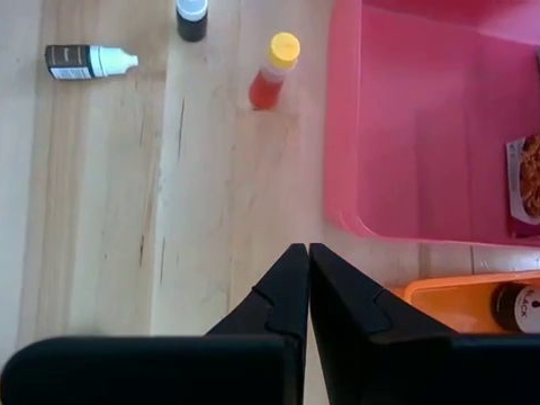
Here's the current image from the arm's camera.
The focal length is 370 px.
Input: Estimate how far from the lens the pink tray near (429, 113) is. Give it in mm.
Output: 272 millimeters
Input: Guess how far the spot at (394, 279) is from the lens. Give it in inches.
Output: 9.9 inches
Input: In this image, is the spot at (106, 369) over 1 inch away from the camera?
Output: yes
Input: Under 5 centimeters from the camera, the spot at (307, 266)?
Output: no
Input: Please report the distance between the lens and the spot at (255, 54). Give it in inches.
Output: 9.9 inches
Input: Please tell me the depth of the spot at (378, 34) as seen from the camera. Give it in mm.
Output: 271 millimeters
